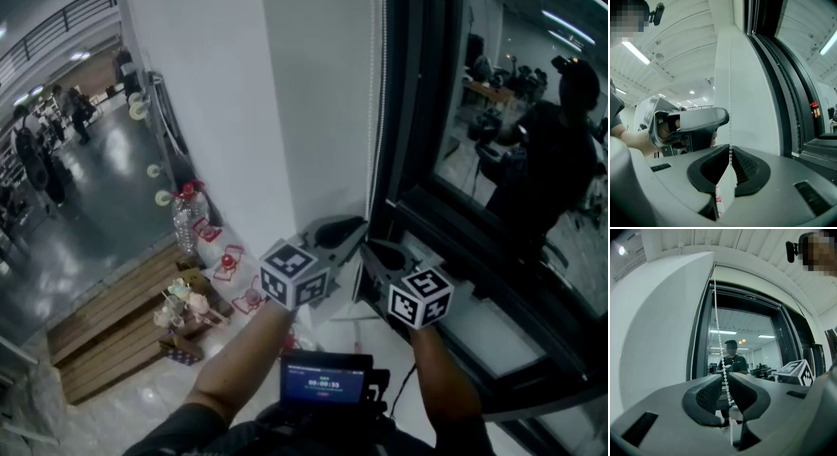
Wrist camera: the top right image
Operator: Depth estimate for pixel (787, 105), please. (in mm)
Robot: 176 millimetres or so.
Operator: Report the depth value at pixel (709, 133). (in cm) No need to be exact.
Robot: Pixel (709, 133) sits about 13 centimetres away.
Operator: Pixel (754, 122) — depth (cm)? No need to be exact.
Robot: Roughly 22 centimetres from the viewpoint.
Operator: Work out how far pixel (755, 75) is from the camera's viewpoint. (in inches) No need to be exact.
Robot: Depth: 10 inches.
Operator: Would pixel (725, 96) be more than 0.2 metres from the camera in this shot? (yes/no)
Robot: Yes
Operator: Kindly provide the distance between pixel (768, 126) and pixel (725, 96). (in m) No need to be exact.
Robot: Straight line: 0.20 metres.
